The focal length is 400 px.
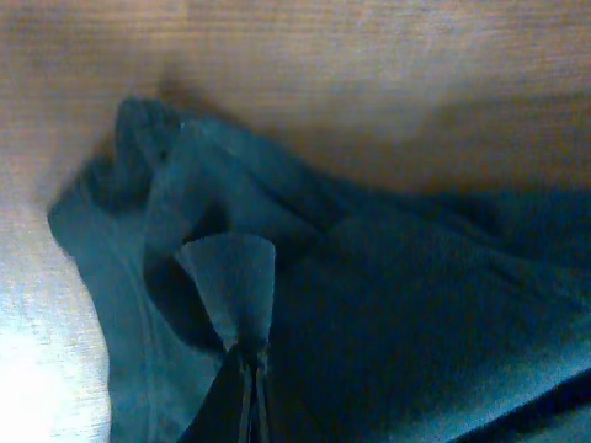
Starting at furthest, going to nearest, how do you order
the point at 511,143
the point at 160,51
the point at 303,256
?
1. the point at 511,143
2. the point at 303,256
3. the point at 160,51

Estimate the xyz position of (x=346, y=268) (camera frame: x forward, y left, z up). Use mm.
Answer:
(164, -20, -19)

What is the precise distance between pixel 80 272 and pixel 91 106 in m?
0.067

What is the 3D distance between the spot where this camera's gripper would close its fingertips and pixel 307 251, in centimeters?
7.3

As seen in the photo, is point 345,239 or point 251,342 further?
point 345,239

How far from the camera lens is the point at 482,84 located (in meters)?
0.174

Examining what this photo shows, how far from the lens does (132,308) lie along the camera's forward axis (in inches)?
6.21

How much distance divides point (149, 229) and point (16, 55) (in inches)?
2.94

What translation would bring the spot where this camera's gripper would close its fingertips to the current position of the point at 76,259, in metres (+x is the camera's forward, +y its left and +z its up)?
(0.059, 0.078, 0.019)

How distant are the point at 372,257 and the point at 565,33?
12.4 centimetres

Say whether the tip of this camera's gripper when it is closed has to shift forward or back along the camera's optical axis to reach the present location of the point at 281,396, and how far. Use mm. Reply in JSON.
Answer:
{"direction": "back", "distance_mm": 28}

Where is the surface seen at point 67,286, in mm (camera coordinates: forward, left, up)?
(157, 95, -27)

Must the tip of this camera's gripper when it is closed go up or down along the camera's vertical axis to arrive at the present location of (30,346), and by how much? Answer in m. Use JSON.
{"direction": "down", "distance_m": 0.020}

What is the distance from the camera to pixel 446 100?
0.565 feet

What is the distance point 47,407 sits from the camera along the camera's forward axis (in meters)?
0.173

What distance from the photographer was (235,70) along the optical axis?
0.148 meters

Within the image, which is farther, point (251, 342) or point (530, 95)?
point (530, 95)

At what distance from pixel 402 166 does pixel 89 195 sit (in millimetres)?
128

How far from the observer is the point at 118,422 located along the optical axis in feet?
0.601

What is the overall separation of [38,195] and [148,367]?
0.085m

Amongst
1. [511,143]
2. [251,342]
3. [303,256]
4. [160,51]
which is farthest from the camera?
[511,143]

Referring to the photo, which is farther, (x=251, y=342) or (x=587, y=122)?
(x=587, y=122)

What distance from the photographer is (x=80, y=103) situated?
138 millimetres

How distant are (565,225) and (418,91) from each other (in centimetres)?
9.0

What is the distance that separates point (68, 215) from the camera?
0.147m

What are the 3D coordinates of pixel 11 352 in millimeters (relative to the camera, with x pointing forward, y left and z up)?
(160, 123, -57)

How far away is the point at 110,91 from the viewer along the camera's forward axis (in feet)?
0.455
